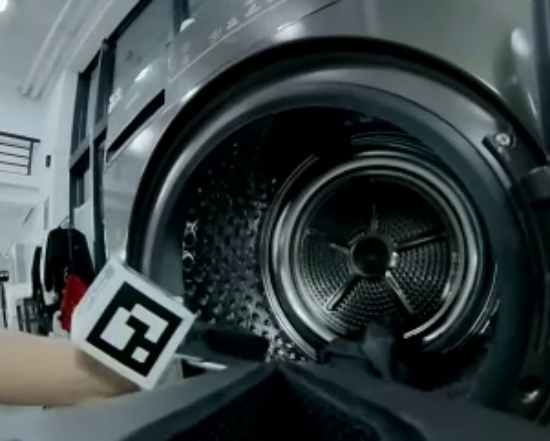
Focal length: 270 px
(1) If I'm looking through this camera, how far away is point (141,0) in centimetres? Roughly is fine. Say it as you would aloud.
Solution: Three hundred sixteen centimetres
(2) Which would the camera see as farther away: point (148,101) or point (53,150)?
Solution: Point (53,150)
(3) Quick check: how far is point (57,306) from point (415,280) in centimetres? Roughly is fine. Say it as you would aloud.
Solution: Three hundred forty-one centimetres
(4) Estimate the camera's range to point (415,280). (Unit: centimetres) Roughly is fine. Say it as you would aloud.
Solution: Fifty-nine centimetres
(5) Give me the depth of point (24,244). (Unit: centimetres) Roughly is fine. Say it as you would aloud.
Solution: Three hundred sixty centimetres
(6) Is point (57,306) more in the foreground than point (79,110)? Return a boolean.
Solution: True
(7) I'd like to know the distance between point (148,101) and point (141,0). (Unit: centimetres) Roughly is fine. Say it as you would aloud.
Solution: Four hundred forty-eight centimetres
